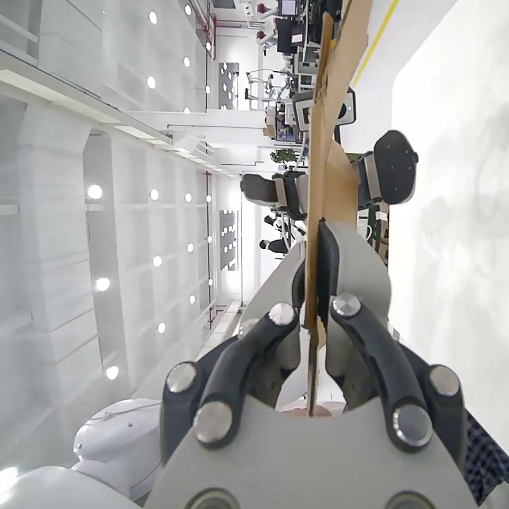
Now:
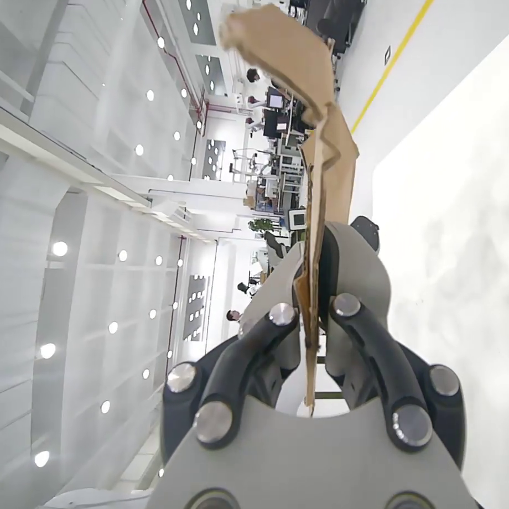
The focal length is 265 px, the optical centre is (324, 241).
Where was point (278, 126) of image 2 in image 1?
[292, 39]
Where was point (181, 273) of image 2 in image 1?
[211, 208]
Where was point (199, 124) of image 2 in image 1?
[208, 46]
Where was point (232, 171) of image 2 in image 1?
[248, 97]
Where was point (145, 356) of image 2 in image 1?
[189, 284]
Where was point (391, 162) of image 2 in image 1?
[412, 70]
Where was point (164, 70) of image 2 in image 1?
out of view
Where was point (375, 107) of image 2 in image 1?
[402, 6]
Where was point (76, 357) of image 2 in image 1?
[129, 287]
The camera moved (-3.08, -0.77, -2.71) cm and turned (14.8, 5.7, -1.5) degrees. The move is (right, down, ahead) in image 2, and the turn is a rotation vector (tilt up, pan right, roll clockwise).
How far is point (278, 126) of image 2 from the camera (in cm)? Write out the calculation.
Match in image 1: (292, 39)
Lens distortion: too large to triangulate
Depth: about 374.5 cm
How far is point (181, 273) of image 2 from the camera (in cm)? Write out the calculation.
Match in image 1: (211, 208)
Lens distortion: small
Without the rotation = (211, 208) rotated by (-14.8, -5.7, 1.5) degrees = (178, 273)
Disparity in x = 178 - 181 = -3 px, too small to triangulate
Depth: about 688.1 cm
